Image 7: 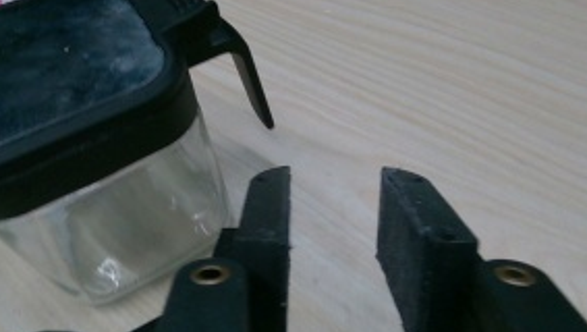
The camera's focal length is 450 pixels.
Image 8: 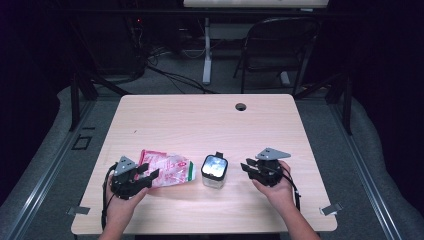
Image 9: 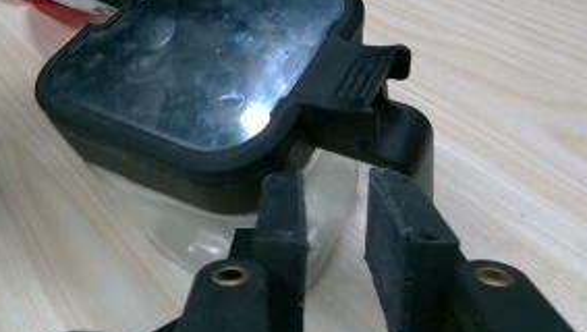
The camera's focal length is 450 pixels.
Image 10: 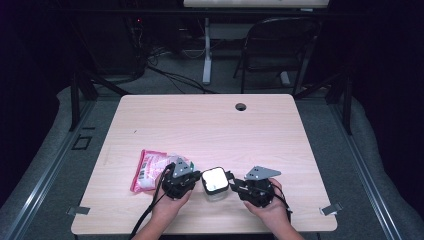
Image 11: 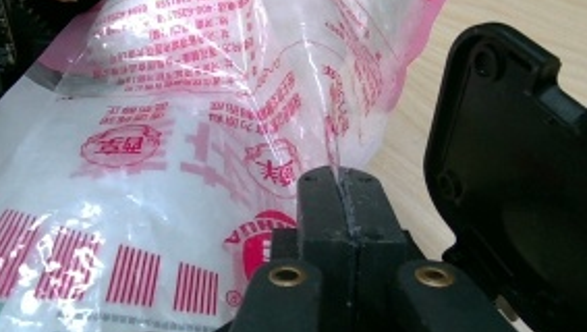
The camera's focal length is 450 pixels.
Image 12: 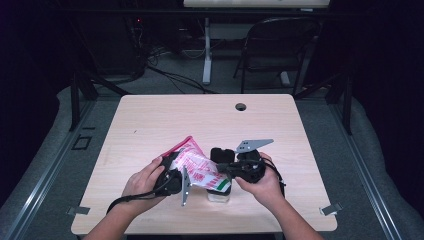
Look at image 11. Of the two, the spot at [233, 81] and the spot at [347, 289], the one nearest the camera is the spot at [347, 289].
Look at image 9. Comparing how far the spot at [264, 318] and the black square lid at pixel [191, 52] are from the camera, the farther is the black square lid at pixel [191, 52].
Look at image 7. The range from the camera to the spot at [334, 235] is 18.7 cm.
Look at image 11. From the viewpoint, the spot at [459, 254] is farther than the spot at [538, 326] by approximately 2.7 cm.
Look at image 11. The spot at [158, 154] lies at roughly 12.7 cm from the camera.
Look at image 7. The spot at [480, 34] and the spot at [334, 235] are 16.0 cm apart.
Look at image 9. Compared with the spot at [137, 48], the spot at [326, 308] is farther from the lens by 4.2 cm.
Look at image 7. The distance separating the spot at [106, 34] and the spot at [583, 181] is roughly 19.8 cm.
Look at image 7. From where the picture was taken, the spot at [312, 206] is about 19.7 cm away.
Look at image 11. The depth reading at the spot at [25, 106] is 13.1 cm.
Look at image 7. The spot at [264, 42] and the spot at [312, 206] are 12.1 cm apart.
